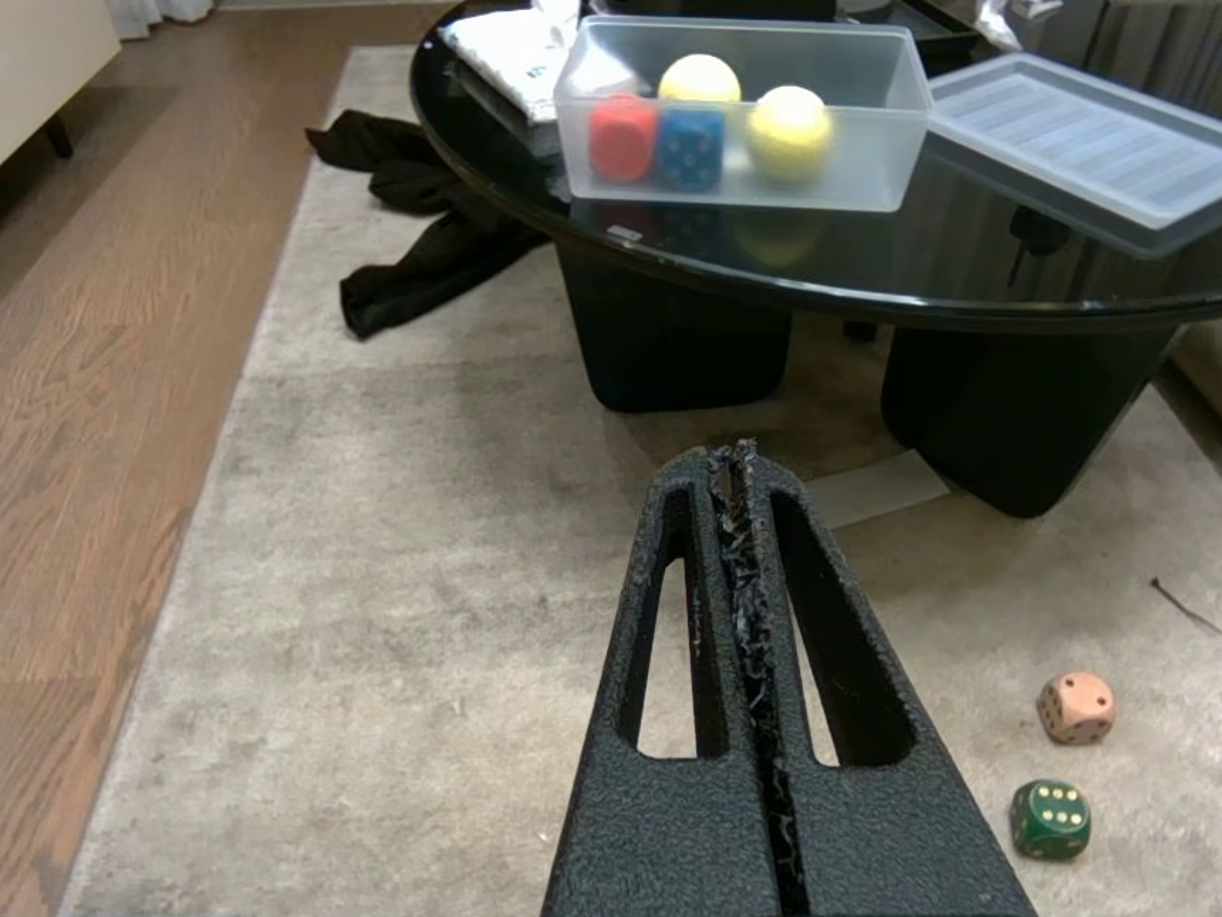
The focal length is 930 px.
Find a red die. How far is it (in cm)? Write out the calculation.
Pixel: (623, 122)
Opposite edges: (623, 94), (623, 182)
Size in the image = 182 - 94 = 88 px
Real size ~ 5.8 cm
Distance from the camera = focal length * real size / size in the image = 930 * 5.8 / 88 = 61.3 cm
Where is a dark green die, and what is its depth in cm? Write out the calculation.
Pixel: (1052, 819)
Opposite edges: (1050, 779), (1050, 859)
Size in the image = 859 - 779 = 80 px
Real size ~ 6.3 cm
Distance from the camera = focal length * real size / size in the image = 930 * 6.3 / 80 = 73.2 cm
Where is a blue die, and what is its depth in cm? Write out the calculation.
Pixel: (692, 130)
Opposite edges: (688, 190), (692, 110)
Size in the image = sqrt((692 - 688)**2 + (190 - 110)**2) = 80 px
Real size ~ 5.3 cm
Distance from the camera = focal length * real size / size in the image = 930 * 5.3 / 80 = 61.6 cm
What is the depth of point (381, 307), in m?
1.263
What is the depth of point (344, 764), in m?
0.805
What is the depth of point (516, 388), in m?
1.183
